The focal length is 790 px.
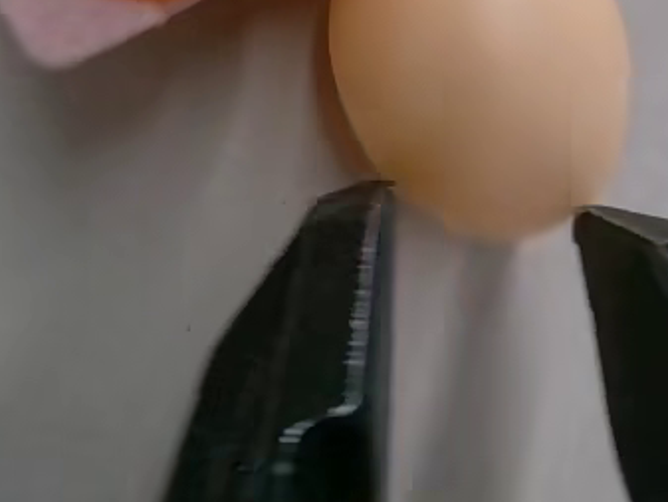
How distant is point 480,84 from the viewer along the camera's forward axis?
8.6 centimetres

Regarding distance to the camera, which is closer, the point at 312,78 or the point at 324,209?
the point at 324,209

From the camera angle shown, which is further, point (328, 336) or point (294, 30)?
point (294, 30)

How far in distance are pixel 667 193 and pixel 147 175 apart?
10.2 cm

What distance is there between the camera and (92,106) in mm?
91

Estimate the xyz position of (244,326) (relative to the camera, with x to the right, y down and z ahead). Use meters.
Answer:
(-0.007, 0.006, 0.070)

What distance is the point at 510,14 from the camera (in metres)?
0.084

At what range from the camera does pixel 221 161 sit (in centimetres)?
9.9

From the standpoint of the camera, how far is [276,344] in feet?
0.220

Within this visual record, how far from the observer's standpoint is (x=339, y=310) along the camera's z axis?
0.069 meters

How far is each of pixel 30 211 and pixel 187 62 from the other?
2.6 cm

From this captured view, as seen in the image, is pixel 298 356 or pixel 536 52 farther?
pixel 536 52

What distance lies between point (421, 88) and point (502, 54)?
0.033ft

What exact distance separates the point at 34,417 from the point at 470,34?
6.2 cm

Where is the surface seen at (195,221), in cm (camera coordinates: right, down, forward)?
(-1.6, -0.4, 9.7)

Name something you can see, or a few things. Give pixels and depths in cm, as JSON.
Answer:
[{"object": "smooth tan oval egg", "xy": [480, 54], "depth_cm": 8.5}]

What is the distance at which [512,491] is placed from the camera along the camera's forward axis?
0.391 feet

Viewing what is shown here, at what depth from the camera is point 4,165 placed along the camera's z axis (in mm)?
87
